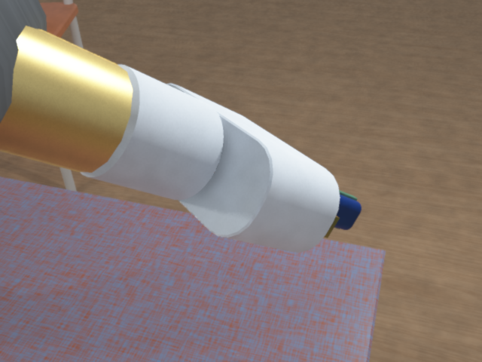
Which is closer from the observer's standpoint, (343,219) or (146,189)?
(146,189)

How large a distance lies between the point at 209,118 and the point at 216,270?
251 mm

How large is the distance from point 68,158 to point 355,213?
0.657 ft

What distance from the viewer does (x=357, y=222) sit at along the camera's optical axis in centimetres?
144.9

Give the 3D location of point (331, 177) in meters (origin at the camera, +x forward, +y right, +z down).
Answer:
(0.273, 0.048, -0.002)

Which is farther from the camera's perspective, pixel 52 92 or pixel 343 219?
pixel 343 219

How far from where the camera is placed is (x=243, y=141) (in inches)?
9.69

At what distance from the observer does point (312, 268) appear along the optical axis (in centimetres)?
47.2

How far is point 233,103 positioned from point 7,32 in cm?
187.2

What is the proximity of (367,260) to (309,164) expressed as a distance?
245 mm

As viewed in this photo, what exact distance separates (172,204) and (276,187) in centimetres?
132.6

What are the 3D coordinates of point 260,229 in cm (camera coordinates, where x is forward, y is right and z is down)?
(23.9, 0.9, 2.2)

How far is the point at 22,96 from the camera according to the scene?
0.183m

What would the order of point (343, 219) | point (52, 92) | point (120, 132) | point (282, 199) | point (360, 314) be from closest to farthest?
point (52, 92), point (120, 132), point (282, 199), point (343, 219), point (360, 314)

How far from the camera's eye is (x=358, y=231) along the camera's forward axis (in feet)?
4.656

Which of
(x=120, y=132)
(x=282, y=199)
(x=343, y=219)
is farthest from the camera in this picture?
(x=343, y=219)

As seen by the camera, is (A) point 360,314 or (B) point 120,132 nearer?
(B) point 120,132

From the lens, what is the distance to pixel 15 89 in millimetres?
180

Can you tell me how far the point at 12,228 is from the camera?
53.1cm

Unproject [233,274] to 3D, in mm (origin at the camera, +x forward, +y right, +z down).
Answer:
(470, -7, 84)

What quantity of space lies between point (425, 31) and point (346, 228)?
2496 millimetres

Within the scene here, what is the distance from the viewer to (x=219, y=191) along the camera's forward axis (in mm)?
250

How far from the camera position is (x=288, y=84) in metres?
2.146
